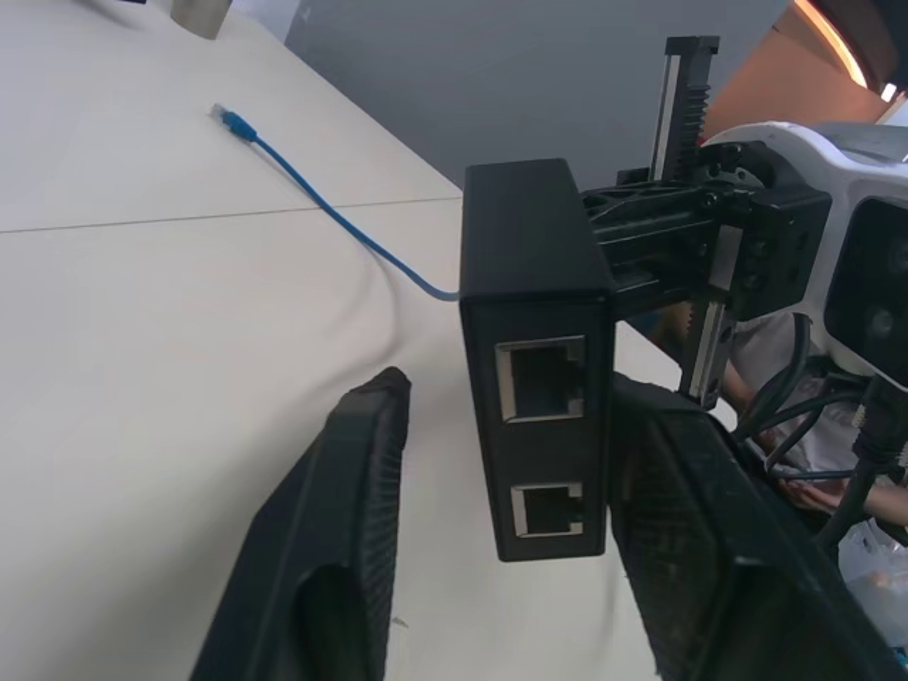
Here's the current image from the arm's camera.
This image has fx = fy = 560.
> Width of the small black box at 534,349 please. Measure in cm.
2.1 cm.
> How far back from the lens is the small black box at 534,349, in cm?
8.0 cm.
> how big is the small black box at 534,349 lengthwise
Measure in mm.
77 mm.
